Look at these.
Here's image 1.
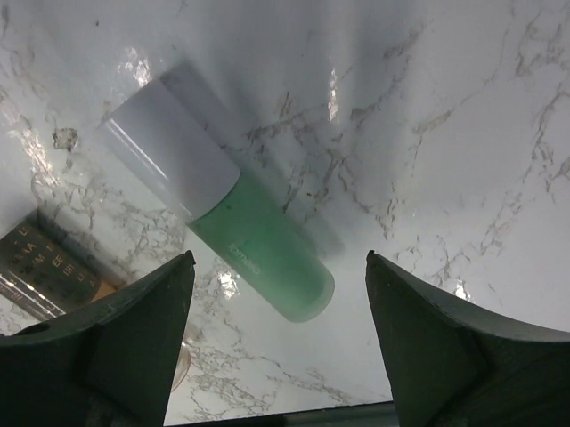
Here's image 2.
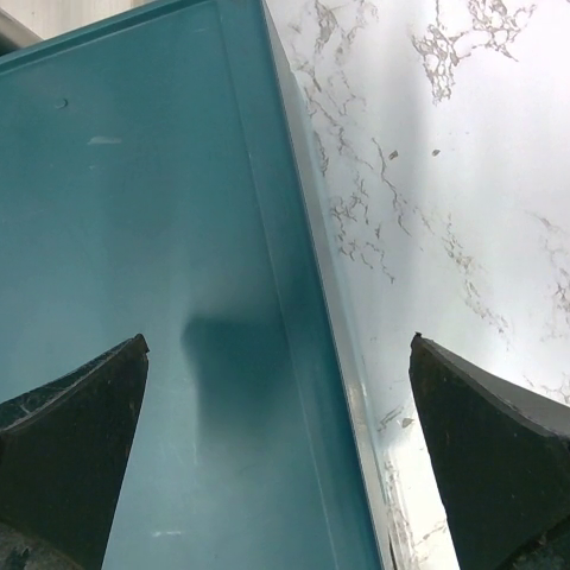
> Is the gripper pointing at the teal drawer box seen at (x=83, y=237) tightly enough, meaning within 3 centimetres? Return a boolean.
False
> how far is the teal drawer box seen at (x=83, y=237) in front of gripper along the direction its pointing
4.9 centimetres.
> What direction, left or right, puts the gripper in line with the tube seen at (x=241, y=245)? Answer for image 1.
Left.
